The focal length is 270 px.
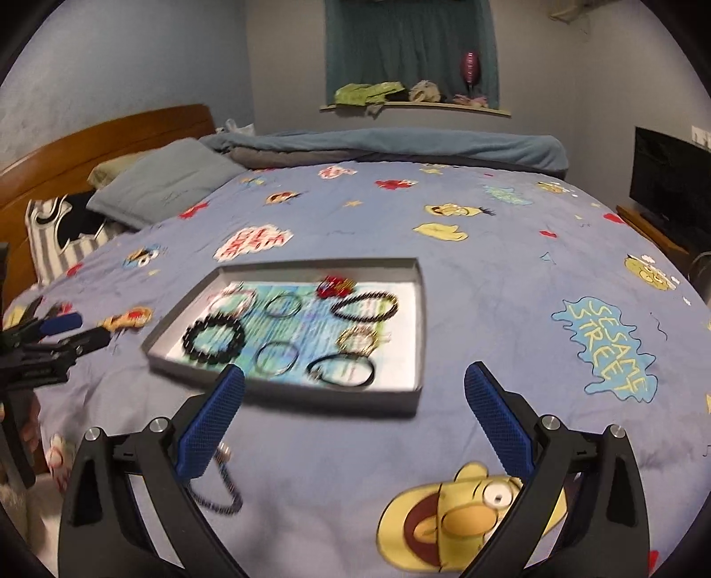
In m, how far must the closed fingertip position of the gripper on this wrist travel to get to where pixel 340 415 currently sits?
0.089

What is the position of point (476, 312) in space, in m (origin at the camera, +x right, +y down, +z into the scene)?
(0.137, 0.023, 0.279)

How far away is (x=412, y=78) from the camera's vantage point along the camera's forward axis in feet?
6.683

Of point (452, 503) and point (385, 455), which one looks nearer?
point (452, 503)

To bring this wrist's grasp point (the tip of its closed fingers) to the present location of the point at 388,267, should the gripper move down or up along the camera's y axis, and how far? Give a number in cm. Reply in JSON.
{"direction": "up", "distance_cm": 6.7}

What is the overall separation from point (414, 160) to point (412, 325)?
3.382 ft

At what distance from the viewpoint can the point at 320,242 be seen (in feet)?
1.565

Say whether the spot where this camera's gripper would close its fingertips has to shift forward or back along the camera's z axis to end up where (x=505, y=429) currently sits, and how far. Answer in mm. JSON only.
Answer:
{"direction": "back", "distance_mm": 61}

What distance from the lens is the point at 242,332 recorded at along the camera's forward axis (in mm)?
287

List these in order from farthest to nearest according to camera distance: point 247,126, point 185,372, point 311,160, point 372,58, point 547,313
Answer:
point 372,58 → point 247,126 → point 311,160 → point 547,313 → point 185,372

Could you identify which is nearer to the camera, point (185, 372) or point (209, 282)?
point (185, 372)

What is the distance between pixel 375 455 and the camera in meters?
0.167

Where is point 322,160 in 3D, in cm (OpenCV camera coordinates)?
(-13.2, -59.6, 113.6)

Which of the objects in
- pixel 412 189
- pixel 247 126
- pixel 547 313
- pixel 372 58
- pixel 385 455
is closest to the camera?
pixel 385 455

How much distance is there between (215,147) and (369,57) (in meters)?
1.977

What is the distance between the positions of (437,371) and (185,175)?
1.163 m

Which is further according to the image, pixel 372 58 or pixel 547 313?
pixel 372 58

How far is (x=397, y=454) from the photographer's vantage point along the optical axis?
164 millimetres

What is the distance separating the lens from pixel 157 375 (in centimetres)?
24.1

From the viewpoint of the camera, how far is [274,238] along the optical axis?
519mm

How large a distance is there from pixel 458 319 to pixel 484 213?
0.376 metres

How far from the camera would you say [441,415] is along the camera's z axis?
0.599ft

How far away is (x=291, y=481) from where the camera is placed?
0.518 ft

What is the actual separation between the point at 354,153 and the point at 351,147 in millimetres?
31

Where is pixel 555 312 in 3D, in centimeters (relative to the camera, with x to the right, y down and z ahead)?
(24.0, 2.5, 25.7)

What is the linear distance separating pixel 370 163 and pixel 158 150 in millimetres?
986

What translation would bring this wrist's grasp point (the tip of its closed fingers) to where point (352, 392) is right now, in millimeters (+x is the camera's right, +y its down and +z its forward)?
(-1, 34, 52)
